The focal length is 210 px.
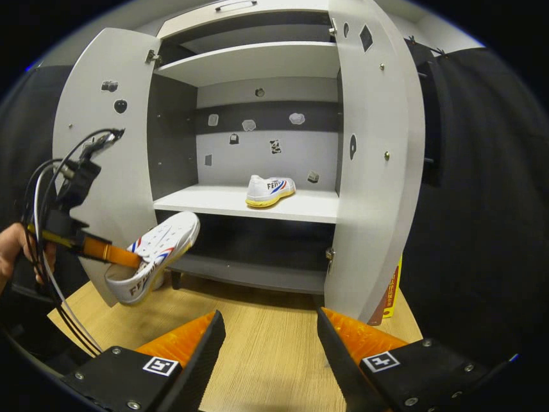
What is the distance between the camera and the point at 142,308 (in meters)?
0.485

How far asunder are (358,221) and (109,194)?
0.484 meters

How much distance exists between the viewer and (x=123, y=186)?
0.384 meters

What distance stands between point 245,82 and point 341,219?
0.613 metres

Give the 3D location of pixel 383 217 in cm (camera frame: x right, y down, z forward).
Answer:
(9.4, 0.9, 15.9)

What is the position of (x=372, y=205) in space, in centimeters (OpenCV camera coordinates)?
(10.0, -0.2, 19.1)

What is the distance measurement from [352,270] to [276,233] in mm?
567

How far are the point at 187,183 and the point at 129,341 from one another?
0.621 meters

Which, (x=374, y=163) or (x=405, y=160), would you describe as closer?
(x=405, y=160)

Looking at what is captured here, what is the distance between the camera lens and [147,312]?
1.555ft

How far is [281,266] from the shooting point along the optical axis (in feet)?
1.917

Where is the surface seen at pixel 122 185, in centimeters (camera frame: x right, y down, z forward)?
(-35.3, -6.3, 38.1)

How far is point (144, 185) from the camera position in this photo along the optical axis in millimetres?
457

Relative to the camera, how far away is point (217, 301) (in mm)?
578

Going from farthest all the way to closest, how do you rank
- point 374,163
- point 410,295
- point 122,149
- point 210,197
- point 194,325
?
point 410,295 > point 210,197 > point 122,149 > point 374,163 > point 194,325

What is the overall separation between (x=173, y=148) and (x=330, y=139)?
50.4 cm

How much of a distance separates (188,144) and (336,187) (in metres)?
0.529

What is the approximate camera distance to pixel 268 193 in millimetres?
441

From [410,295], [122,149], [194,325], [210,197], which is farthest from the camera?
[410,295]

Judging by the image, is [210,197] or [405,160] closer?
[405,160]

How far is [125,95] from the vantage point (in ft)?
1.033

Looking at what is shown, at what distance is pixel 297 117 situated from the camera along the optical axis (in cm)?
61.7

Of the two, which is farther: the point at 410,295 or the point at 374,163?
the point at 410,295
